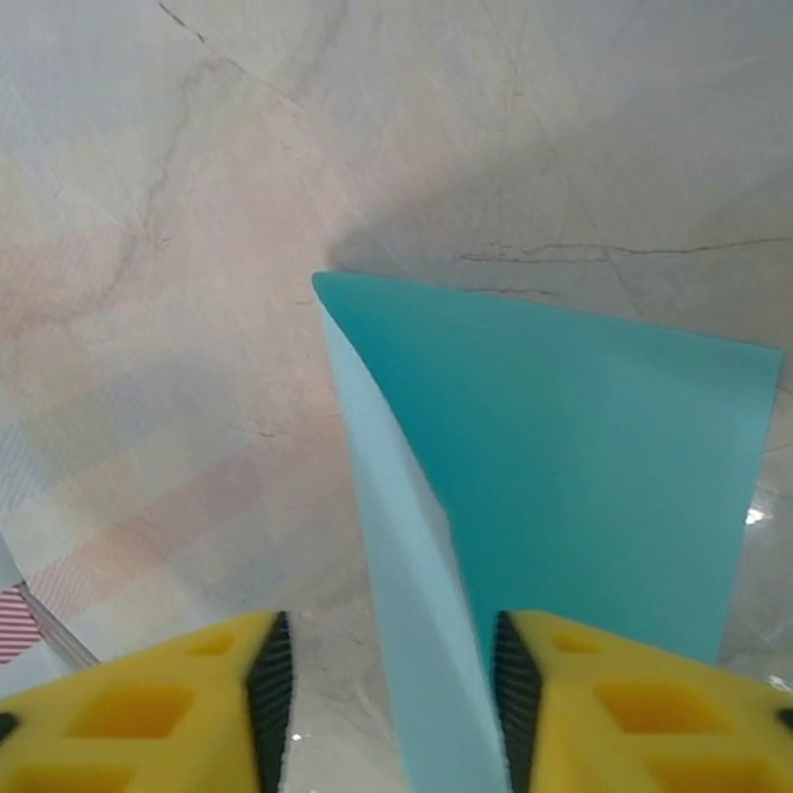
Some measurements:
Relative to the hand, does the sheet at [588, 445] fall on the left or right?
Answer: right
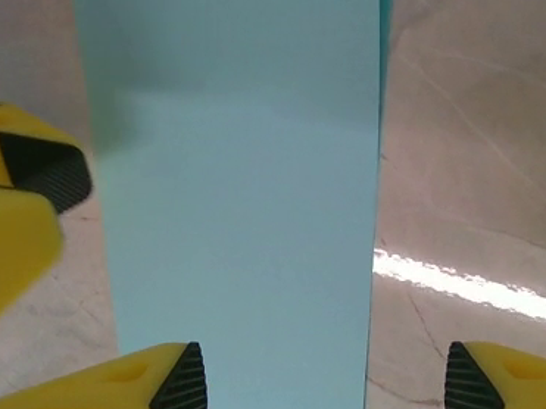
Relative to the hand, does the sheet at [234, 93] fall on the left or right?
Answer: left
